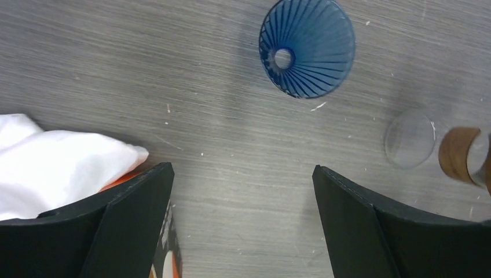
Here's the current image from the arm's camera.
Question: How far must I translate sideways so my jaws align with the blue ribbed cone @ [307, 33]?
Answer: 6.4 cm right.

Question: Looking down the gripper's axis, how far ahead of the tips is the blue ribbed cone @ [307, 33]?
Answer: 15.7 cm.

